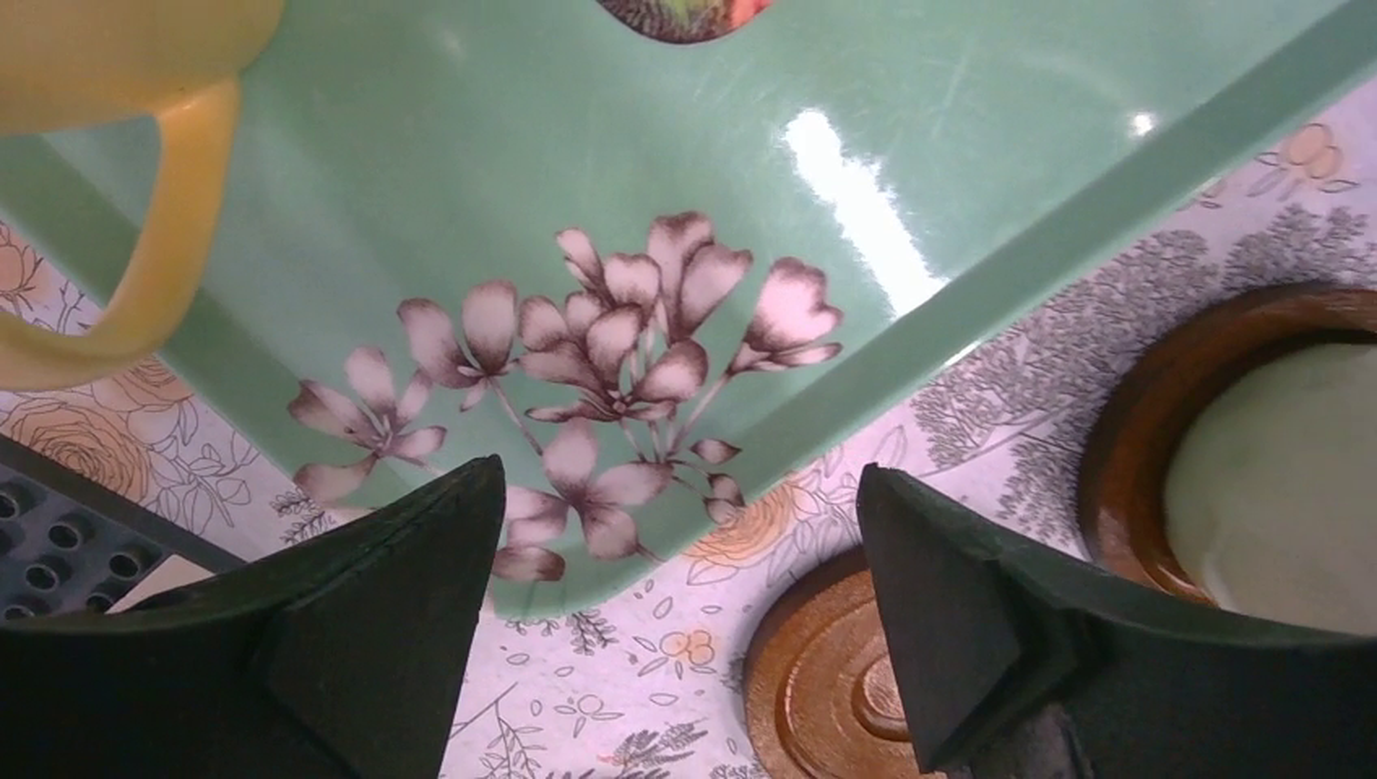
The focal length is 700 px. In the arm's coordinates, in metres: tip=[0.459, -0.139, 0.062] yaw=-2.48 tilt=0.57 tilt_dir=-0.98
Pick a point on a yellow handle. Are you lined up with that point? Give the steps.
Yellow handle: at (49, 361)
Going straight down, the gripper lands at: (676, 414)
Gap right in the picture ≈ -0.085 m
Gap up in the picture ≈ 0.040 m
Picture right, in the arm's axes = (cos(yaw), sin(yaw)) = (cos(-2.48), sin(-2.48)) = (-0.789, -0.614)
Picture up, in the arm's axes = (-sin(yaw), cos(yaw)) = (0.614, -0.789)
Move = gap right × picture right + gap up × picture up = -0.085 × (-0.789, -0.614) + 0.040 × (0.614, -0.789) = (0.092, 0.021) m
Goal = tip + move = (0.459, -0.139) + (0.092, 0.021) = (0.551, -0.118) m
Distance to move = √(0.092² + 0.021²) = 0.094 m
Lined up (within 0.02 m)? 0.094 ≥ 0.02, so no
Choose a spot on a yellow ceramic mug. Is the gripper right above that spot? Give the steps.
Yellow ceramic mug: at (107, 60)
Going straight down, the gripper lands at: (676, 414)
Gap right in the picture ≈ -0.087 m
Gap up in the picture ≈ 0.080 m
Picture right, in the arm's axes = (cos(yaw), sin(yaw)) = (cos(-2.48), sin(-2.48)) = (-0.789, -0.614)
Picture up, in the arm's axes = (-sin(yaw), cos(yaw)) = (0.614, -0.789)
Move = gap right × picture right + gap up × picture up = -0.087 × (-0.789, -0.614) + 0.080 × (0.614, -0.789) = (0.118, -0.010) m
Goal = tip + move = (0.459, -0.139) + (0.118, -0.010) = (0.577, -0.149) m
Distance to move = √(0.118² + (-0.010)²) = 0.118 m
Lined up (within 0.02 m)? 0.118 ≥ 0.02, so no
